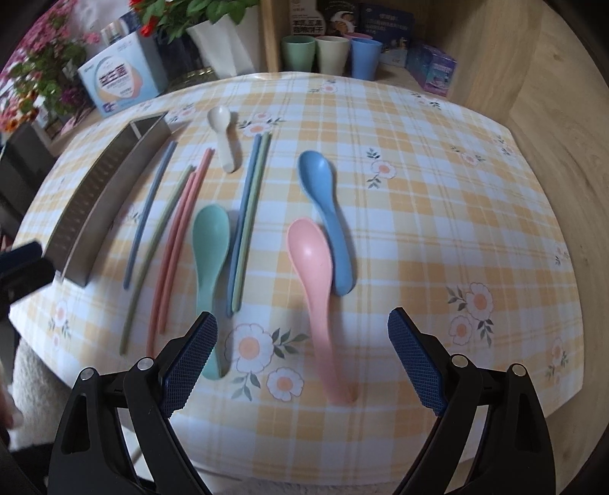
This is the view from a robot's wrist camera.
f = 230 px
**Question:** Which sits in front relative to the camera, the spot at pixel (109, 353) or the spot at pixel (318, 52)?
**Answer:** spot at pixel (109, 353)

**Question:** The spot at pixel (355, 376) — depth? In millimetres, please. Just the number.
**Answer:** 155

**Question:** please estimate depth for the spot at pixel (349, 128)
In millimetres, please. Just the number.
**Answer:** 288

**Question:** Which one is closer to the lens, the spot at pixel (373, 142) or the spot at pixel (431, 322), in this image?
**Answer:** spot at pixel (431, 322)

